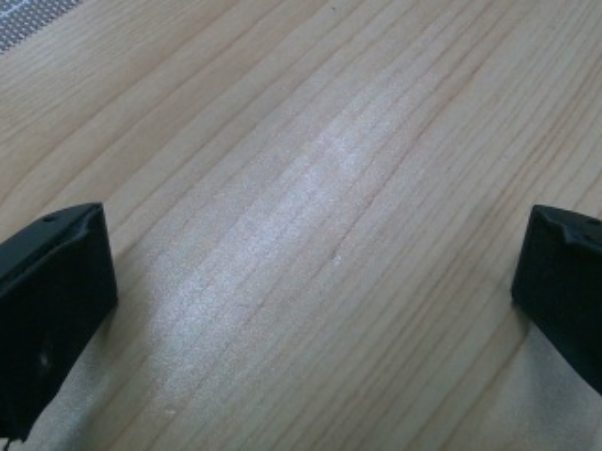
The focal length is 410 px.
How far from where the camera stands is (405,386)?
9.1 cm

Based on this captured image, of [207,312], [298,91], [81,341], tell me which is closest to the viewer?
[81,341]

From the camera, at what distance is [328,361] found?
0.302ft

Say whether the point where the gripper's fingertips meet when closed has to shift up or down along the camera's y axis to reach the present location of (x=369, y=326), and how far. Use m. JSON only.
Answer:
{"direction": "down", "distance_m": 0.021}

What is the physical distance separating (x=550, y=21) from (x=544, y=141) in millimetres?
48

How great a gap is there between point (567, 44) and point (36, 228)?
6.17 inches

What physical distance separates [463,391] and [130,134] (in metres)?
0.106

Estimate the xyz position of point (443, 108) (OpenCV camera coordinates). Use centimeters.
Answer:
(4.1, -3.4, 12.0)

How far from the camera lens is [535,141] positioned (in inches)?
4.60

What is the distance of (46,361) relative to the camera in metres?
0.065

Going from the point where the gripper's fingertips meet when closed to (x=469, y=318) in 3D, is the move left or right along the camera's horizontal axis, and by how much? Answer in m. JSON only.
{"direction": "right", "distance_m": 0.033}

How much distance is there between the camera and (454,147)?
0.115 m

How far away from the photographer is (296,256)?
0.101 metres

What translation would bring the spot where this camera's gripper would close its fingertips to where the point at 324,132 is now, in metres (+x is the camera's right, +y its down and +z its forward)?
(0.000, -0.028, 0.003)

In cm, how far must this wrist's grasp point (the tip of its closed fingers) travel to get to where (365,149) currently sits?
2.6

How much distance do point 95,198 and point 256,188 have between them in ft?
0.138

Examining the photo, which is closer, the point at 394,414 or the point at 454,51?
the point at 394,414

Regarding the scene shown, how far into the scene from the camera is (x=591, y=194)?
0.365 feet

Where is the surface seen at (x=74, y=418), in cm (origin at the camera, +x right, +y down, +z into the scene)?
(-4.8, 4.1, 8.5)

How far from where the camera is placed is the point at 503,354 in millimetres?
94

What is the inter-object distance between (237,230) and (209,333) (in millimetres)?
26

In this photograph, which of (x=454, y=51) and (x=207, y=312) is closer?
(x=207, y=312)

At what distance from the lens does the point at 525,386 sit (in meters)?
0.092

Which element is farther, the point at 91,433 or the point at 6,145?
the point at 6,145

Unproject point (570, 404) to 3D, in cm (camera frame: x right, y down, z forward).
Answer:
(5.9, 3.9, 9.1)

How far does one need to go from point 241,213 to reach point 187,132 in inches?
1.16

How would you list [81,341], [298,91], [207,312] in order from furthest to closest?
[298,91]
[207,312]
[81,341]
